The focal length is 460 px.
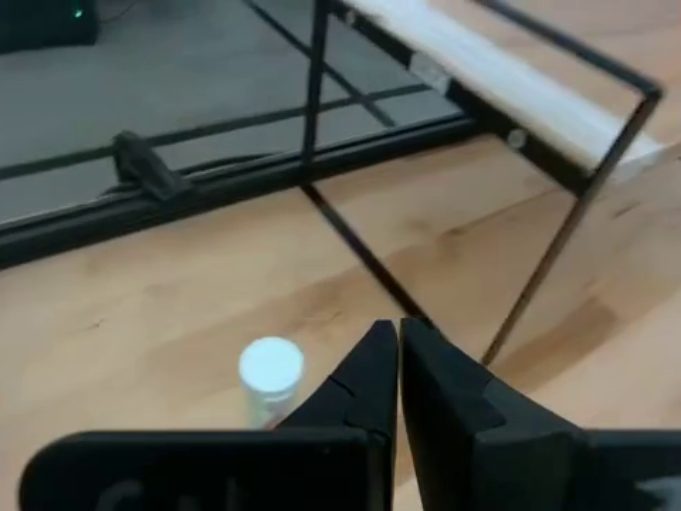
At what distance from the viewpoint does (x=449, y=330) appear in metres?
0.29

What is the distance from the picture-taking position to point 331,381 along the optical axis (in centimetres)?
7.4

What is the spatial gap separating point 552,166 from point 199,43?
250.5 cm

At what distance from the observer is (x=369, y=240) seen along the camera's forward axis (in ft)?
1.10

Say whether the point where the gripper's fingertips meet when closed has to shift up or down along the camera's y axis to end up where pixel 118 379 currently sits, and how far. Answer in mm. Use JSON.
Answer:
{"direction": "down", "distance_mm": 45}

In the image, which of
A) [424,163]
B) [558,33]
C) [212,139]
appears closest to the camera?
[558,33]

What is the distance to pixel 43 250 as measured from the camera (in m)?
0.29

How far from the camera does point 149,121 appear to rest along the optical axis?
1.81m

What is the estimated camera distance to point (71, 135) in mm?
1701

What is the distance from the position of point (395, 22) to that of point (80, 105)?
6.464ft

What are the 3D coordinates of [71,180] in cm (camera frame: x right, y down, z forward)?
(-88.5, -24.5, 153.0)

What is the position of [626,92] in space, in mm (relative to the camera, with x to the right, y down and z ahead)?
(134, -76, 210)

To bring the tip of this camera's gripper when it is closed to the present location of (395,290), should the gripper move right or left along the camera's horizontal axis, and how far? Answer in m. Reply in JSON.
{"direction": "right", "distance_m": 0.023}

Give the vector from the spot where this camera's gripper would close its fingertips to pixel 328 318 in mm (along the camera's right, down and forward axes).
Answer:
(-21, 19, 175)

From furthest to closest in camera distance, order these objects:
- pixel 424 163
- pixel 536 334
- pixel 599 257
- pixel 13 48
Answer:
pixel 13 48, pixel 424 163, pixel 599 257, pixel 536 334

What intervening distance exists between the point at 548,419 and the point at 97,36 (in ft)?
8.93

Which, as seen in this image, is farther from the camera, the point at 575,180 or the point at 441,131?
the point at 441,131

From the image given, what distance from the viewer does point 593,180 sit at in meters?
0.17

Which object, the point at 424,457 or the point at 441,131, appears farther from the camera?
the point at 441,131

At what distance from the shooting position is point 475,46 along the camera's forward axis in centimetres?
22.2

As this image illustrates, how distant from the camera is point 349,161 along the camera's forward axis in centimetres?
38.4

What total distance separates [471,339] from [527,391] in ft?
0.14

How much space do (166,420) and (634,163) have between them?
0.784 feet

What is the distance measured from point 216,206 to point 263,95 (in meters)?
1.85

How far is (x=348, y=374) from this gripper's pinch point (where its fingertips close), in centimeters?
3.6

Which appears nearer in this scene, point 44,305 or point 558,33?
point 558,33

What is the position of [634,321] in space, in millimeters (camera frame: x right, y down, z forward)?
(205, 46, 312)
